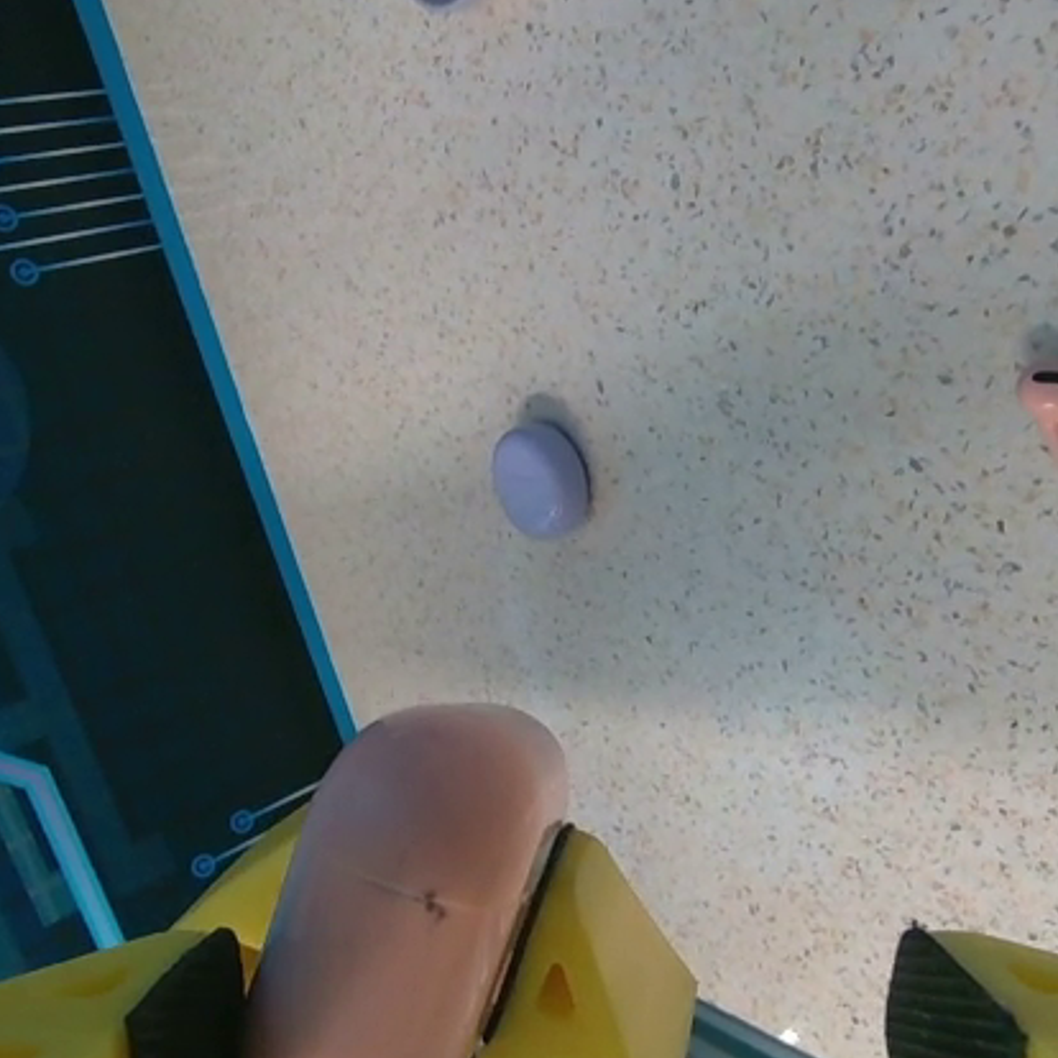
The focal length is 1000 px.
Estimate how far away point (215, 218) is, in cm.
61.6
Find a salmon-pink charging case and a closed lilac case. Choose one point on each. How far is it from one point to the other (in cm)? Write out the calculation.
Salmon-pink charging case: pixel (397, 916), depth ≈ 8.4 cm
Closed lilac case: pixel (543, 476), depth ≈ 39.9 cm
Difference in the image plane ≈ 7.8 cm
Depth difference = 39.9 - 8.4 = 31.5 cm
Straight-line distance = √(difference in the image plane² + depth difference²) = √(7.8² + 31.5²) = 32.5 cm
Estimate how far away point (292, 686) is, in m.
0.802
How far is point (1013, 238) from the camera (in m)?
0.238
